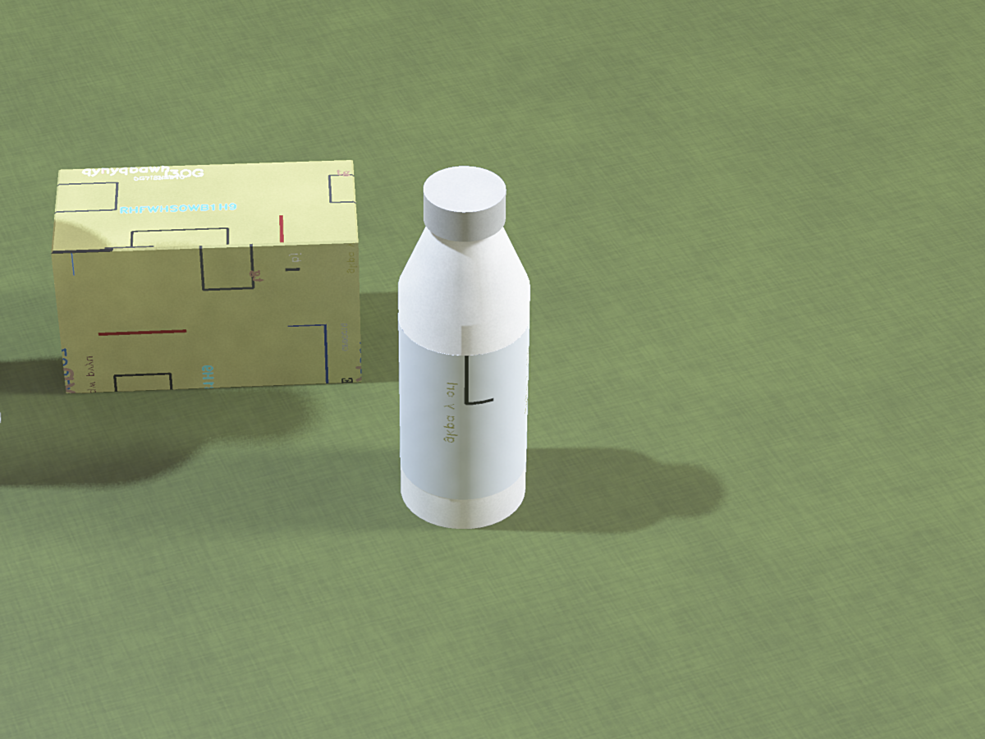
**Question:** depth from camera for the box near (207,276)
**Answer:** 1.075 m

**Question:** Is pixel (202,402) less than 2 m out from the lens?
**Answer:** yes

**Question:** Check the photo: how much farther is pixel (590,65) than pixel (208,309)?
**Answer:** 0.233 m

**Question:** The bottle near (463,357) is how far from the camera?
**Answer:** 0.991 m

**Question:** Say whether pixel (111,240) is located less than 3 m from the camera that shot this.
**Answer:** yes

**Question:** Give an estimate of the distance between the box near (207,276) and the bottle near (463,357).
**Answer:** 0.137 m

**Question:** Estimate the distance from the camera to pixel (341,167).
**Answer:** 1.113 m

